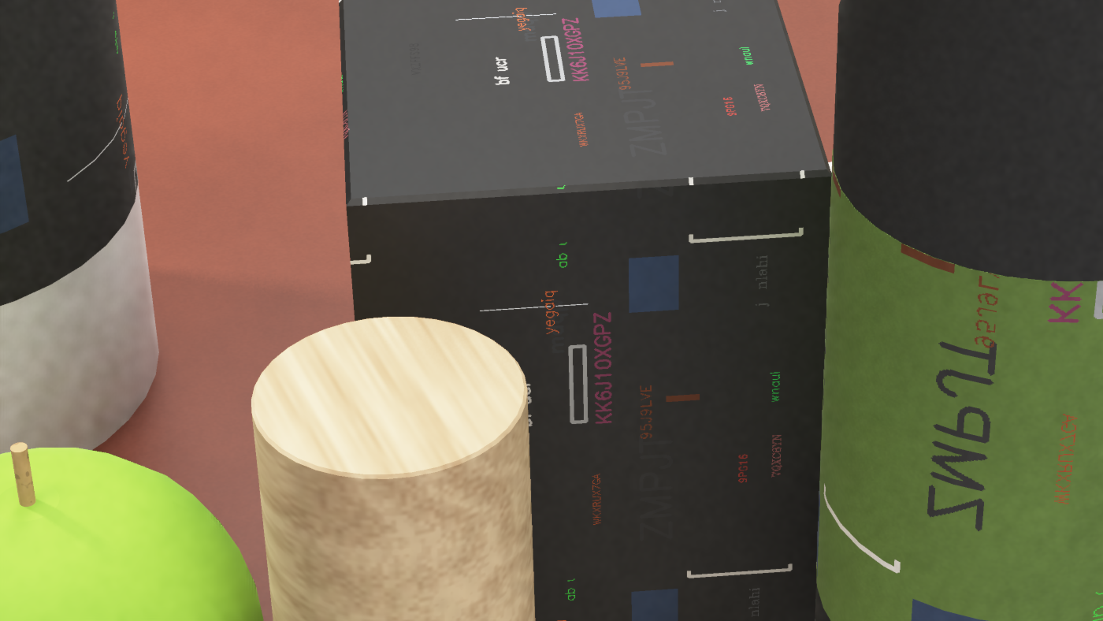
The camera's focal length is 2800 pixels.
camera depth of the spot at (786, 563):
46.5 centimeters.
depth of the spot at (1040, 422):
37.8 centimeters.
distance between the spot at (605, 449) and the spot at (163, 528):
7.3 centimeters.
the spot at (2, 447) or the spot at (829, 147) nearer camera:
The spot at (2, 447).
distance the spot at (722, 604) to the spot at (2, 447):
14.1 centimeters.
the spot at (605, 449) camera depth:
44.8 centimeters.
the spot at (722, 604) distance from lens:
46.8 centimeters.
